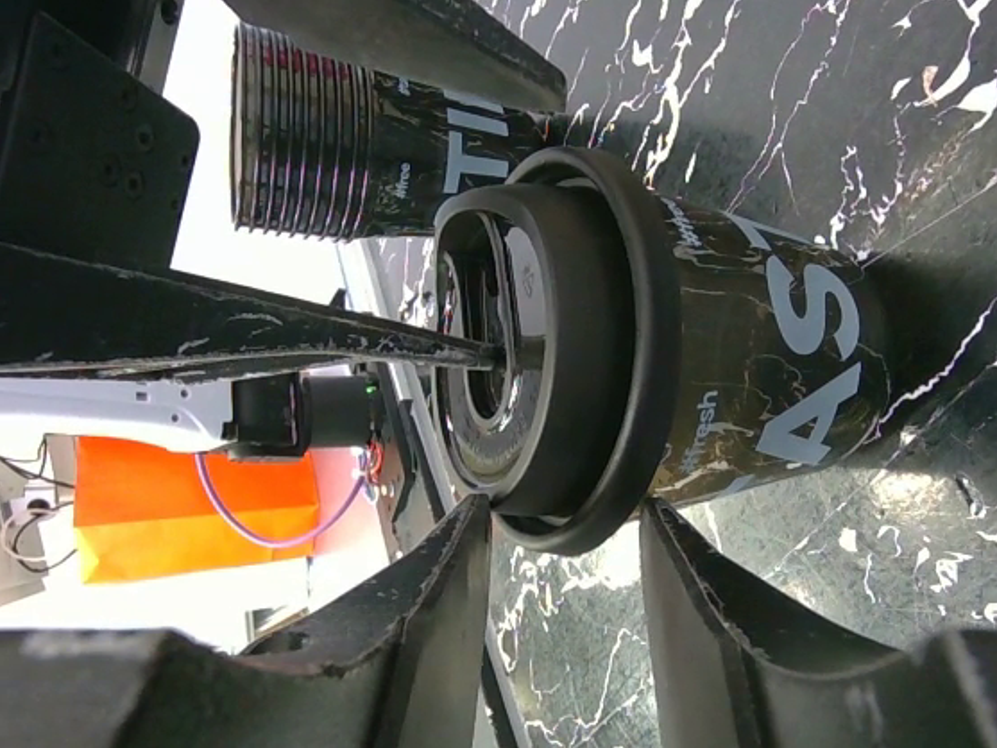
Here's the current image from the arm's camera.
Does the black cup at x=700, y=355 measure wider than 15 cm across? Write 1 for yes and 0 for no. 0
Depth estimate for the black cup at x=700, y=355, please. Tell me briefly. It's roughly 13.3 cm from the lens.
